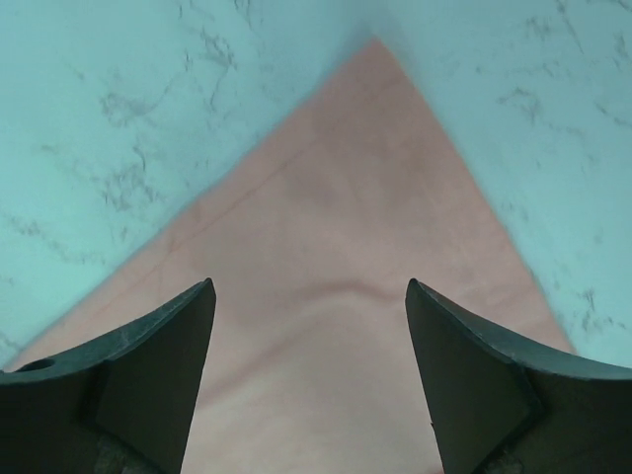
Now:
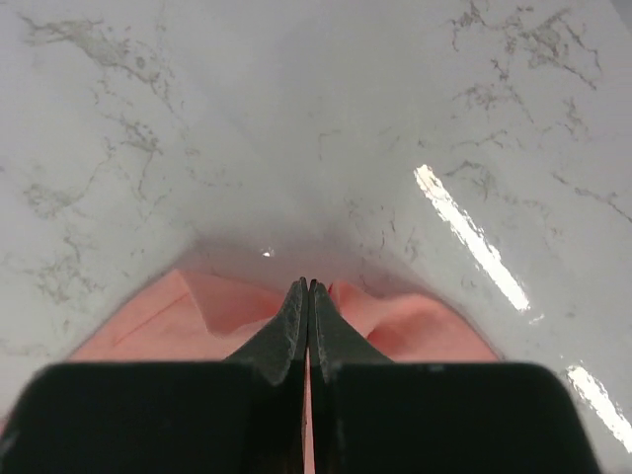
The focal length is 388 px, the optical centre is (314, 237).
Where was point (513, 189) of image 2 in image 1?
[560, 117]
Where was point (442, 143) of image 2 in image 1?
[500, 71]
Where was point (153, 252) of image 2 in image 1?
[217, 163]
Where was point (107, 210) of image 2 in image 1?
[177, 121]
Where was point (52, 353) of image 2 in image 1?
[108, 260]
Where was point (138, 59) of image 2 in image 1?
out of view
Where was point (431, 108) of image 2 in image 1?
[493, 36]
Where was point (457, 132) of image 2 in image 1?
[514, 61]
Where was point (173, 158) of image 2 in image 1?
[247, 73]
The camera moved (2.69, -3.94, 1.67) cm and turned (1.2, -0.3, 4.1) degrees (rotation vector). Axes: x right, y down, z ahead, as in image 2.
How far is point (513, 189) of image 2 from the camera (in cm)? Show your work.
Match in image 1: (560, 117)
Lens distortion: small
With the camera's turn undone = (560, 117) rotated by (-1.2, 0.3, -4.1) degrees = (552, 108)
Disparity in y = 108 - 189 = -81 px
Pixels from centre = 108 - 237 = -129 px
Depth = (focal length * move down - pixels from centre * move ahead) / disparity = (388 * (-3.94) - (-129) * 1.67) / (-81) = (-1528.72 - (-215.43)) / (-81) = -1313.29 / (-81) = 16.2 cm
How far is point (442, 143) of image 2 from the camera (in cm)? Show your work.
Match in image 1: (500, 71)
Lens distortion: small
With the camera's turn undone = (500, 71) rotated by (-1.2, 0.3, -4.1) degrees = (489, 67)
Disparity in y = 67 - 143 = -76 px
Pixels from centre = 67 - 237 = -170 px
Depth = (focal length * move down - pixels from centre * move ahead) / disparity = (388 * (-3.94) - (-170) * 1.67) / (-76) = (-1528.72 - (-283.9)) / (-76) = -1244.82 / (-76) = 16.4 cm
